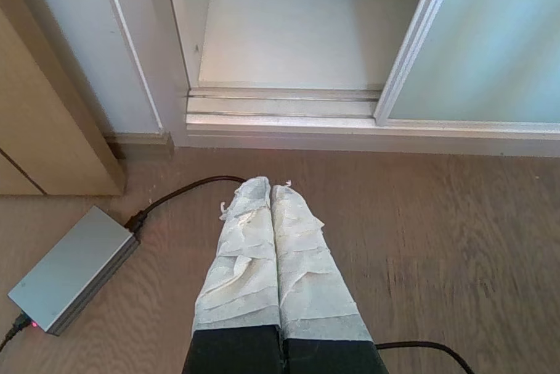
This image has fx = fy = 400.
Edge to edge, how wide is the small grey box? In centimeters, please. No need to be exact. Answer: 11
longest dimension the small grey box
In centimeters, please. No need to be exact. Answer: 21
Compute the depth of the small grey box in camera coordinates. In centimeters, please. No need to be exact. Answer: 67
